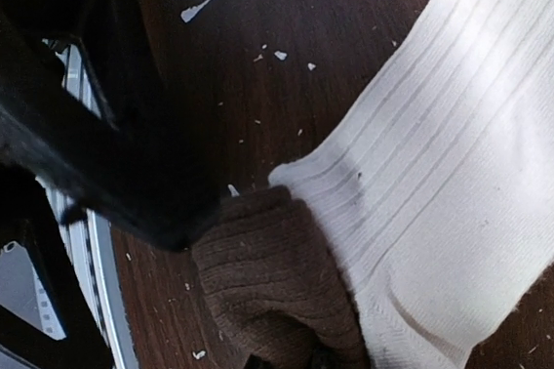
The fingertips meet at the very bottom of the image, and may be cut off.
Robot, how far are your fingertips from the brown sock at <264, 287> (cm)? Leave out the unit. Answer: 3.0
